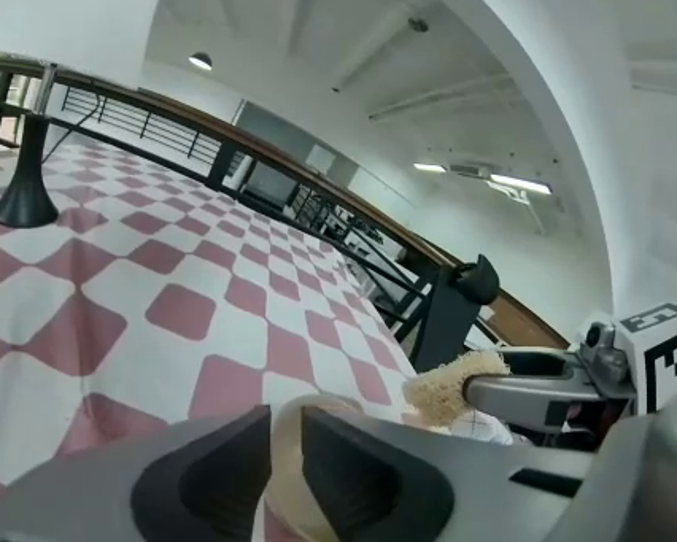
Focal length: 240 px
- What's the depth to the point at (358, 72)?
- Roughly 438.0cm
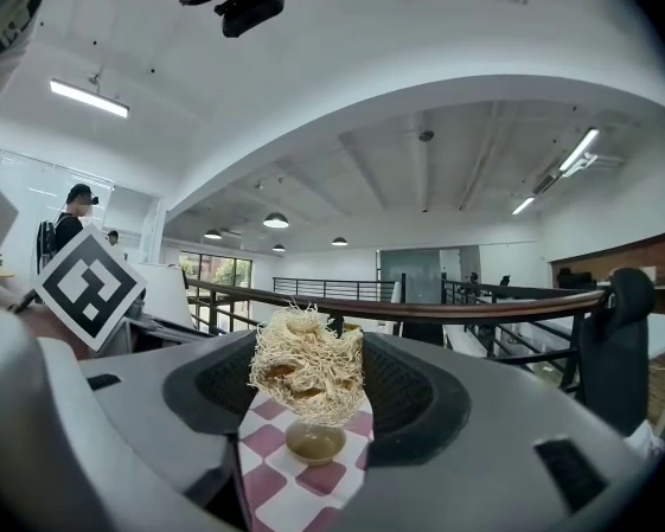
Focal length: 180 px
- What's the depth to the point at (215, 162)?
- Roughly 166.8cm
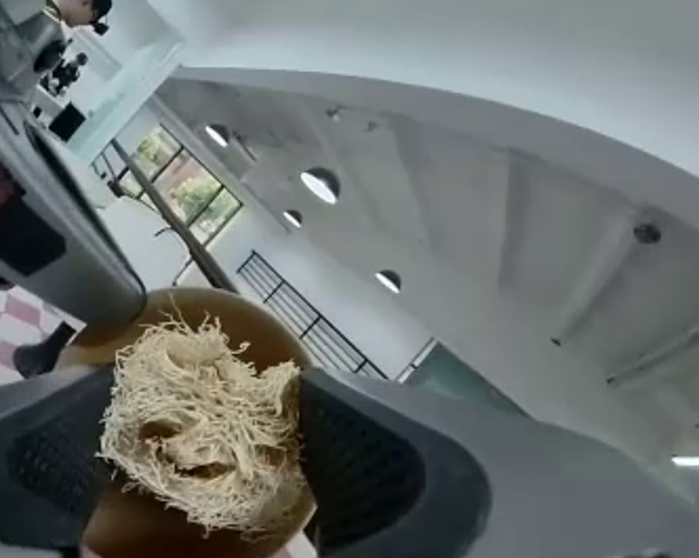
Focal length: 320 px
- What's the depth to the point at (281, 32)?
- Roughly 206.9cm
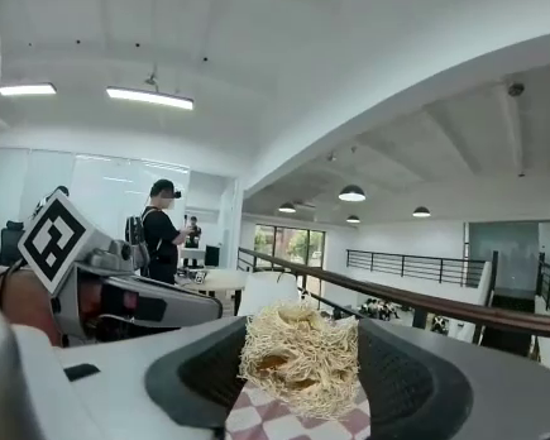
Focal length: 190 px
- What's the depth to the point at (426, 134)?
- Roughly 305.0cm
